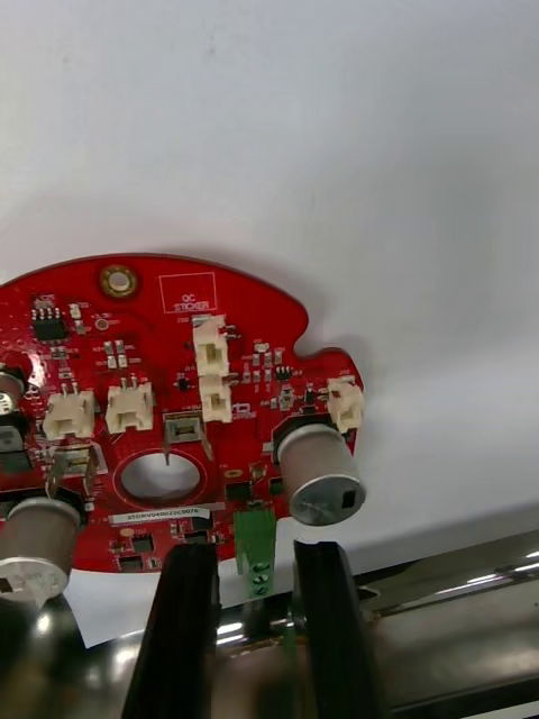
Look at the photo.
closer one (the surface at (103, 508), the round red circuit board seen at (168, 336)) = round red circuit board seen at (168, 336)
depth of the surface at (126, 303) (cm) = 7.7
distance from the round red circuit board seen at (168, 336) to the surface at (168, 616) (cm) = 5.2
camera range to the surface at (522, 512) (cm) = 12.6
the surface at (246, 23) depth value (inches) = 2.9
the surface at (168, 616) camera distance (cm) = 8.1
